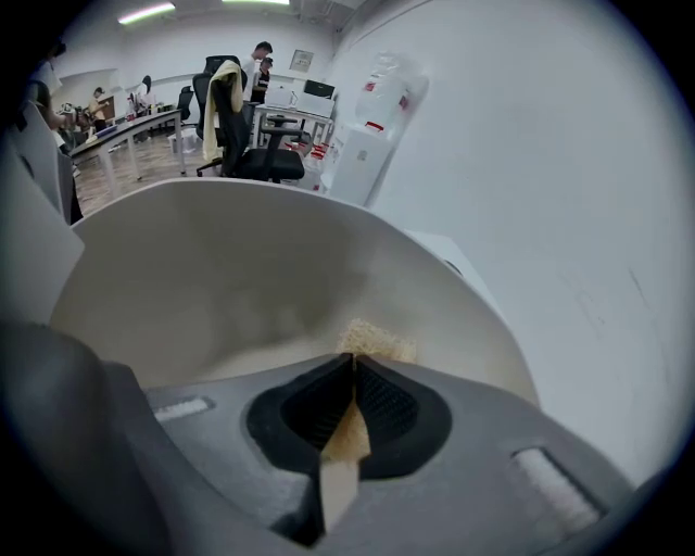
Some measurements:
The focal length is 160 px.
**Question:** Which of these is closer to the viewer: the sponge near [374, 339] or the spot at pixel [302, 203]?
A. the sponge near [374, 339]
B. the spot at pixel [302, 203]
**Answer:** B. the spot at pixel [302, 203]

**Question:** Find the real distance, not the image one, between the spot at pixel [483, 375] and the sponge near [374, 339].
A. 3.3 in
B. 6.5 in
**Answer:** A. 3.3 in

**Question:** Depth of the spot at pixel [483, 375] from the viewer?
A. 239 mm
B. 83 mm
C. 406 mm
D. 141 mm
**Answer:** B. 83 mm

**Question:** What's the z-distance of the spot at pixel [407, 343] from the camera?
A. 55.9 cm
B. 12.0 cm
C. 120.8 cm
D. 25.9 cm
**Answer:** B. 12.0 cm

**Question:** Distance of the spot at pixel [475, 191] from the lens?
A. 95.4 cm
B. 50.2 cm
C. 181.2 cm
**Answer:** B. 50.2 cm

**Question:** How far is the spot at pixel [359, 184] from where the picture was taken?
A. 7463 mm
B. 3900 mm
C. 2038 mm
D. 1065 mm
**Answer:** D. 1065 mm

